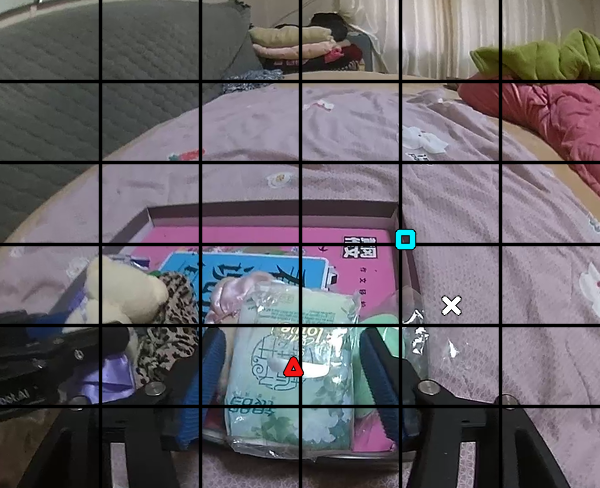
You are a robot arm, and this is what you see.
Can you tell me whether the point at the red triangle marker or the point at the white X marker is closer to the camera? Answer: point at the red triangle marker
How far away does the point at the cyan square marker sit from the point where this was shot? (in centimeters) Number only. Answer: 22.3
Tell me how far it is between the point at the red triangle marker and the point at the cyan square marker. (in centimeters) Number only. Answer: 15.9
